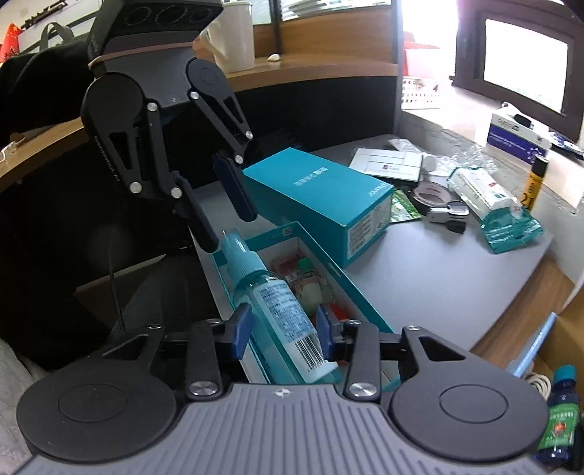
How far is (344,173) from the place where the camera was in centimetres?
29.3

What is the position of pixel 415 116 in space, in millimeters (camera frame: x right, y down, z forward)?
(289, -280, 495)

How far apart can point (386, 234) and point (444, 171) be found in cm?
19.6

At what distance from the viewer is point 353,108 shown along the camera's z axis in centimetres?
47.1

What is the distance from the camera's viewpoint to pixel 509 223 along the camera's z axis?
0.881 ft

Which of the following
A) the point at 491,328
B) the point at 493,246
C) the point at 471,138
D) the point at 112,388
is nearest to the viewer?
the point at 112,388

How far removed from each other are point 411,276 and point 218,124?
0.226 metres

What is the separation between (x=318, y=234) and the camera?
0.883ft

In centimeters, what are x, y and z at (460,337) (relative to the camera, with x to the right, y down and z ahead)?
(15.7, 8.2, 19.3)

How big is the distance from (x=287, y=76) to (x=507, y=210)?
389 mm

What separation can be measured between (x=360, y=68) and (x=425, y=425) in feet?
1.734

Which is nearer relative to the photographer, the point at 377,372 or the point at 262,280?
the point at 377,372

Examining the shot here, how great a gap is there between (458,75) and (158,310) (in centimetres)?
163.6

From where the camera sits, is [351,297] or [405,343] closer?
[405,343]

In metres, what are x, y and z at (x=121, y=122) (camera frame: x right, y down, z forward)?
(-0.100, -0.076, 0.134)

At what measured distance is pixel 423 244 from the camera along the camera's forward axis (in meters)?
0.282

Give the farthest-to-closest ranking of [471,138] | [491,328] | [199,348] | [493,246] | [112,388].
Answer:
[471,138] > [493,246] > [491,328] > [199,348] > [112,388]

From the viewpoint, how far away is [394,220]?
311 millimetres

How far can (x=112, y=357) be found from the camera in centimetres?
6.6

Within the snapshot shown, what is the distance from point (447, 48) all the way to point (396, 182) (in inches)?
55.87

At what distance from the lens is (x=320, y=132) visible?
1.585 feet

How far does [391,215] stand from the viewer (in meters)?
0.316
